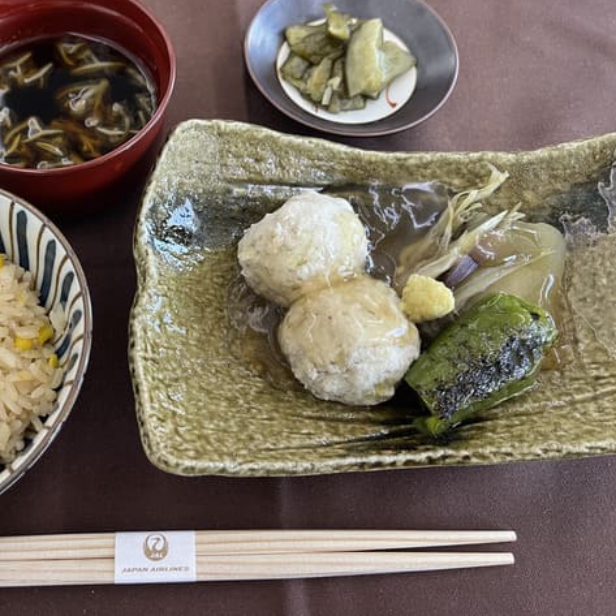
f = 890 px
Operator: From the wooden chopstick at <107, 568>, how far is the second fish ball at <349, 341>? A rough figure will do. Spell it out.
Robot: ten centimetres
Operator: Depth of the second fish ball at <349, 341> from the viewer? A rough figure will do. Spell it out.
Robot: twenty-seven centimetres
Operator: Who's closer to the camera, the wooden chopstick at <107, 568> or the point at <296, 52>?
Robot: the wooden chopstick at <107, 568>
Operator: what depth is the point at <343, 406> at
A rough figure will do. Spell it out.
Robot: twenty-eight centimetres
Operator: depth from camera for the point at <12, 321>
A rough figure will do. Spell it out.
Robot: twenty-seven centimetres
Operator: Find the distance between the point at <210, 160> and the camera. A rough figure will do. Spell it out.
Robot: thirty-two centimetres
